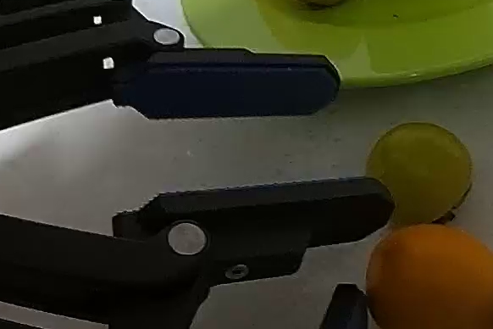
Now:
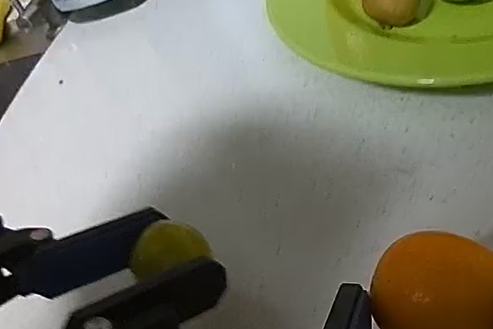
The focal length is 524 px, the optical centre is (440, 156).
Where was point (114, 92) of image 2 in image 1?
hidden
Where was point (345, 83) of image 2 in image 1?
hidden
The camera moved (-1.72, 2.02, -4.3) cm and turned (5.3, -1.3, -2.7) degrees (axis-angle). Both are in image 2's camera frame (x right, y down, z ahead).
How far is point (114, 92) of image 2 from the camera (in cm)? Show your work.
In image 1: hidden, so can't triangulate
Depth by eye ≈ 27.7 cm
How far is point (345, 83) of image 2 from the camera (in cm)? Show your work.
In image 1: hidden, so can't triangulate
Depth by eye ≈ 24.4 cm
